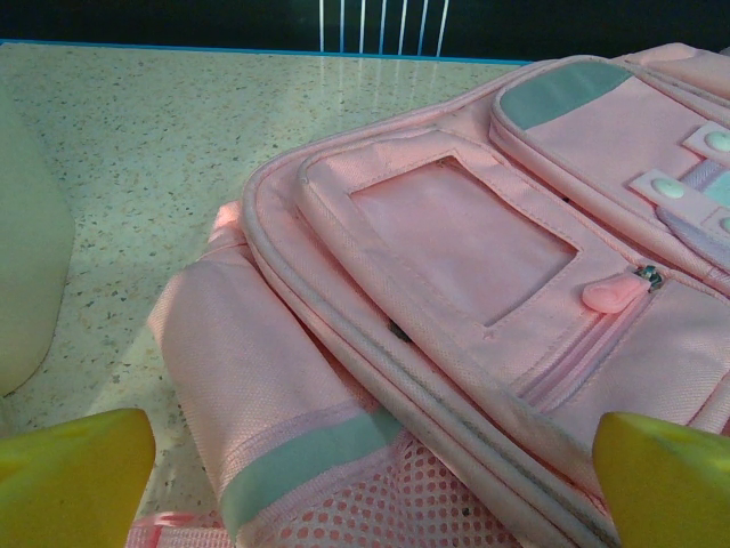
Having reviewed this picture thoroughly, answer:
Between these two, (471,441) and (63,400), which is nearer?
(471,441)

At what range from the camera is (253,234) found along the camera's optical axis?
0.157m

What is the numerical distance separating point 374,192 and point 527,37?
349 millimetres

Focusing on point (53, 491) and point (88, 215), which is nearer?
point (53, 491)

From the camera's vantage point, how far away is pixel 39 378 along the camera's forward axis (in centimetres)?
17.3

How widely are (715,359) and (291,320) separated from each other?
0.130 metres

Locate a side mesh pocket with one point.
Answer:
(411,502)

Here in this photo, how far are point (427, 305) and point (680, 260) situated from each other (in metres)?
0.110

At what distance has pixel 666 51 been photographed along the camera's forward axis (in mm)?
288

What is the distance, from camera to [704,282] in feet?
0.549

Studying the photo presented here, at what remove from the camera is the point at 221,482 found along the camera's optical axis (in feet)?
0.361

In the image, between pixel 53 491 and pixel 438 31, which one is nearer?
pixel 53 491

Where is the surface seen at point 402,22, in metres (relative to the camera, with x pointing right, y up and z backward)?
(0.034, 0.231, -0.407)

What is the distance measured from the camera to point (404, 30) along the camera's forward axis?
41.3cm

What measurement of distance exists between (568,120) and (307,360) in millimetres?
190

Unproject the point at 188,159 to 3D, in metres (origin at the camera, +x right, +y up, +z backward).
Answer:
(-0.110, 0.071, -0.275)

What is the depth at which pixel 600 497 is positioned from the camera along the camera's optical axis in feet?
0.354

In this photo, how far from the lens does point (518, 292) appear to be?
0.158 meters
